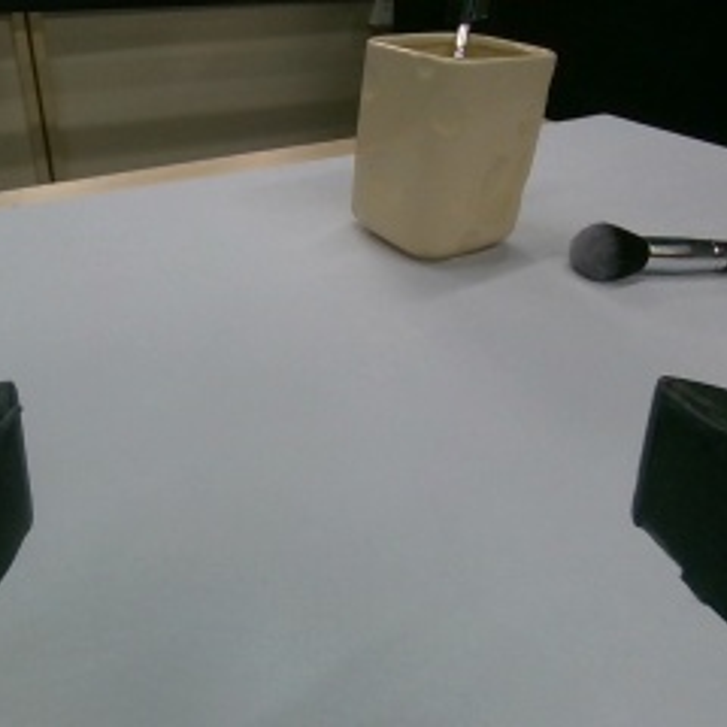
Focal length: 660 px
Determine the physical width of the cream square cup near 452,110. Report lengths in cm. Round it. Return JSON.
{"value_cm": 9}
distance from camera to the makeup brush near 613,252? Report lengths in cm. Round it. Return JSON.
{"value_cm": 35}
